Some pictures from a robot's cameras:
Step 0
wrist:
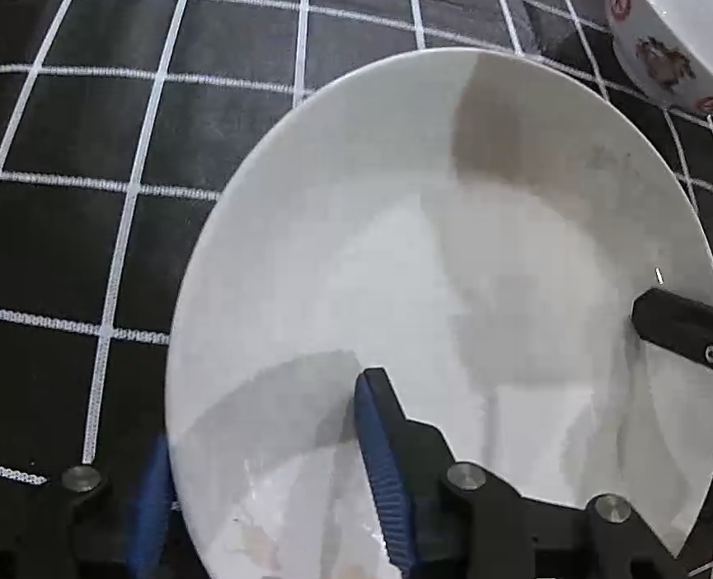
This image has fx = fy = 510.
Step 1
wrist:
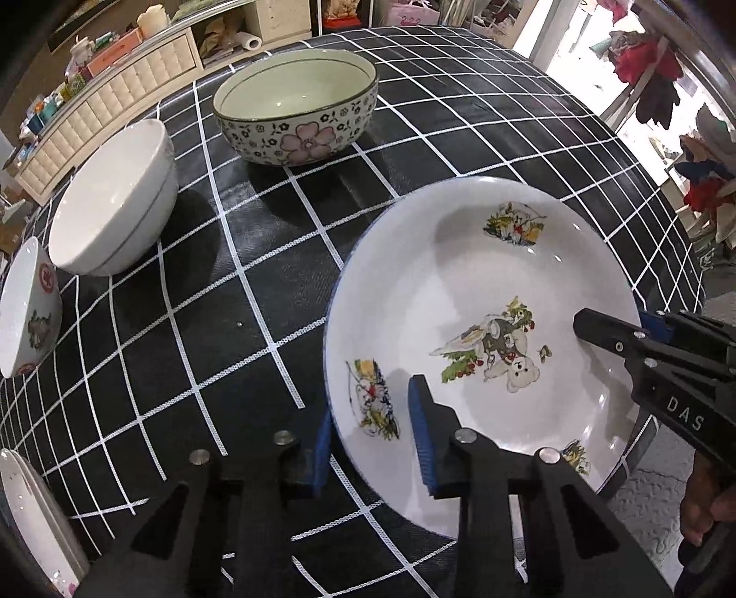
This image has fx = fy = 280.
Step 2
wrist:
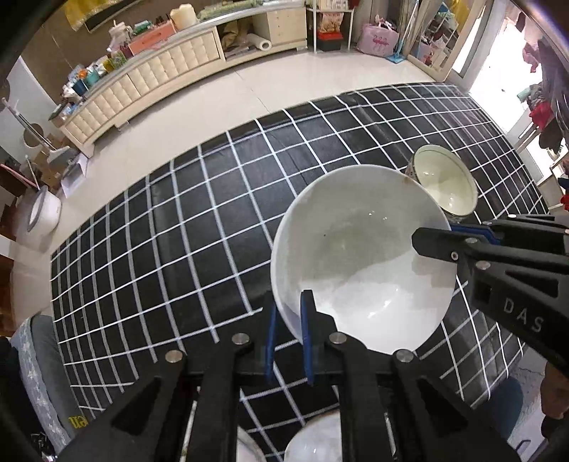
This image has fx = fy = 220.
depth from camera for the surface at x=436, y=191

Roughly 25.6 cm.

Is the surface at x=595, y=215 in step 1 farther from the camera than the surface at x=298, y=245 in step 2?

Yes.

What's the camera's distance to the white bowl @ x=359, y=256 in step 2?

Roughly 15.9 cm.

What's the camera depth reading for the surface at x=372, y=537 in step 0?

Roughly 11.9 cm.

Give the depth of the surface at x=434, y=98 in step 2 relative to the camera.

Roughly 33.2 cm.

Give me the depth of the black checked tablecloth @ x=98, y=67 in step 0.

Roughly 15.5 cm.

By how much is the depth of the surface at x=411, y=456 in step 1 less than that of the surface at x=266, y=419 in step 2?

8.3 cm.

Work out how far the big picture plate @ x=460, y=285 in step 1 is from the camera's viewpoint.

Roughly 14.0 cm.

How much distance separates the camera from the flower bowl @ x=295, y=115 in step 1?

Roughly 10.9 cm.

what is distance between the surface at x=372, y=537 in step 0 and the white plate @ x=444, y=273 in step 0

Roughly 7.5 cm.

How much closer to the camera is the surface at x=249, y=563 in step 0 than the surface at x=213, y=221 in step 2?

17.3 cm.

